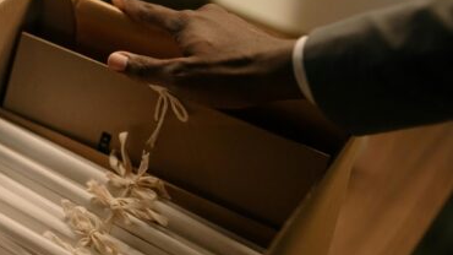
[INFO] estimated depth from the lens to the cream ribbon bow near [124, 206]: 1045 mm.
